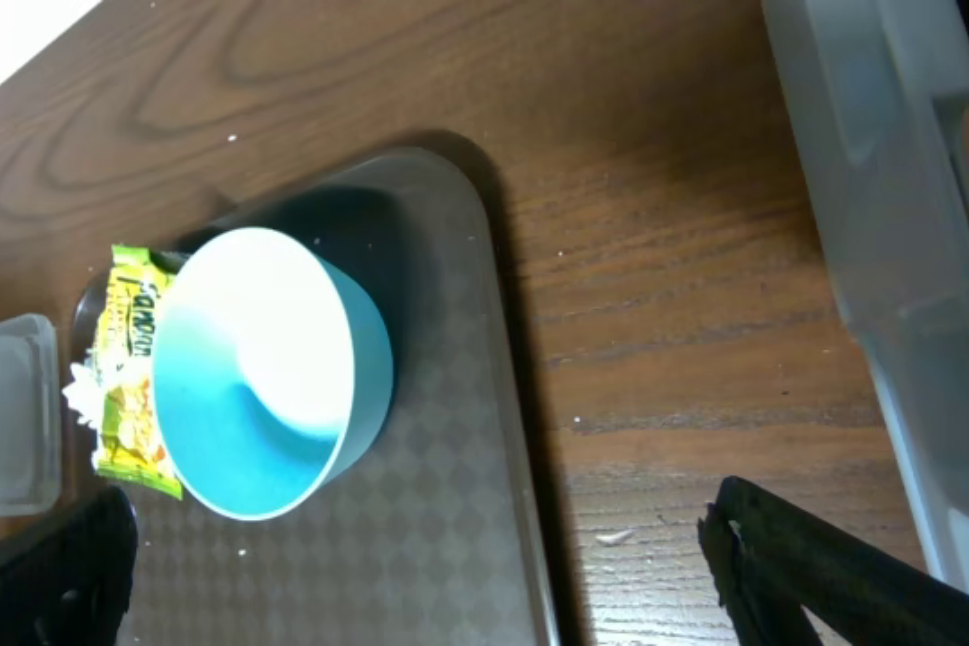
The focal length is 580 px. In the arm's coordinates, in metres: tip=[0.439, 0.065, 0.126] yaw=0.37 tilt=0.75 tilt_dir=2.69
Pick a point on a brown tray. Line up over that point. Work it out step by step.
Brown tray: at (402, 562)
Where the gripper would land: (612, 449)
Error right in the picture ≈ -0.088 m
Error up in the picture ≈ -0.054 m
Picture right, in the arm's axes = (cos(yaw), sin(yaw)) = (cos(0.37), sin(0.37)) = (0.932, 0.362)
Picture up, in the arm's axes = (-sin(yaw), cos(yaw)) = (-0.362, 0.932)
Move = error right · picture right + error up · picture up = -0.088 · (0.932, 0.362) + (-0.054) · (-0.362, 0.932) = (-0.062, -0.082) m
Target = tip + move = (0.439, 0.065) + (-0.062, -0.082) = (0.377, -0.017) m
Length of the move = √((-0.062)² + (-0.082)²) = 0.103 m
Already lined up (within 0.02 m)? 0.103 ≥ 0.02, so no
